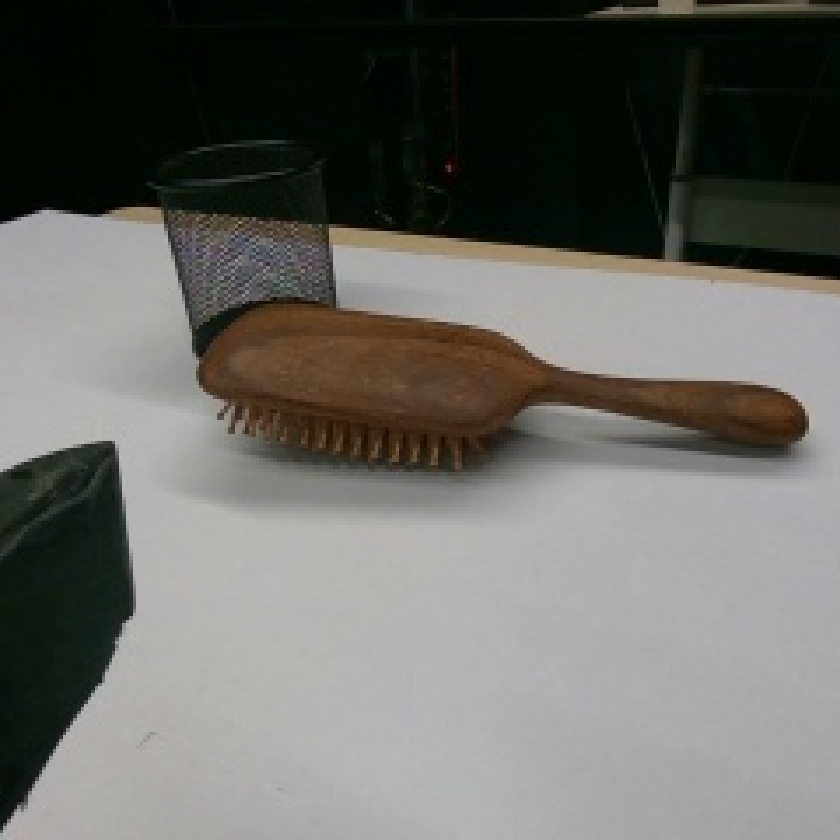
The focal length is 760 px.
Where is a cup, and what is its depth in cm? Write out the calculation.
Position in the image: (243, 201)
Edge pixels: (178, 257), (327, 219)
Apparent size = √((327 - 178)² + (257 - 219)²) = 154 px
True size ≈ 7.6 cm
Distance = focal length · true size / apparent size = 760 · 7.6 / 154 = 37.5 cm
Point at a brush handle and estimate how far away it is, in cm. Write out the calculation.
Position in the image: (754, 414)
Edge pixels: (546, 380), (805, 423)
Apparent size = √((805 - 546)² + (423 - 380)²) = 263 px
True size ≈ 9.9 cm
Distance = focal length · true size / apparent size = 760 · 9.9 / 263 = 28.6 cm
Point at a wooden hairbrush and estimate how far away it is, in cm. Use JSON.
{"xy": [386, 390], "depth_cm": 28.4}
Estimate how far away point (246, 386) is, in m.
0.286
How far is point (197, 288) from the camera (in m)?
0.380
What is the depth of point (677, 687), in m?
0.208
